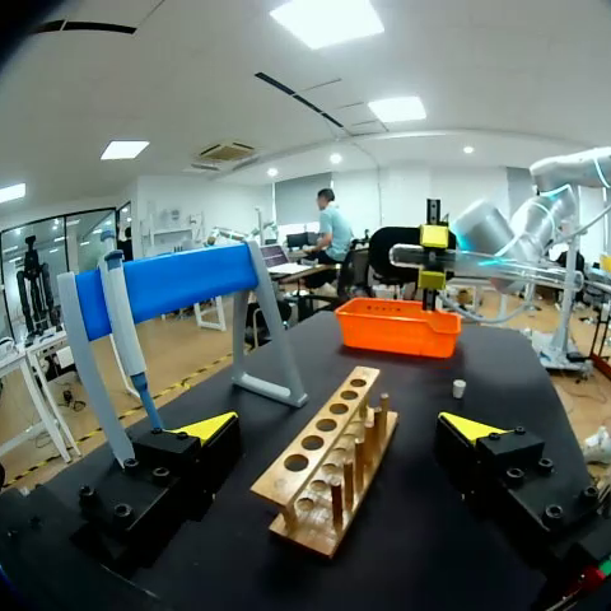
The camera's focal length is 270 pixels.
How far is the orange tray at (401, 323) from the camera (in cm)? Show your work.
Actual size ≈ 28.0 cm
Edge pixels: (338, 320), (459, 334)
Size in the image = √((459 - 338)² + (334 - 320)²) = 122 px
Depth = focal length · actual size / size in the image = 270 · 28.0 / 122 = 62.0 cm
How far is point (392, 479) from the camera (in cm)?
27.8
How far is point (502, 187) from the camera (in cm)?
403.0
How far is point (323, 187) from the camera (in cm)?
546.5
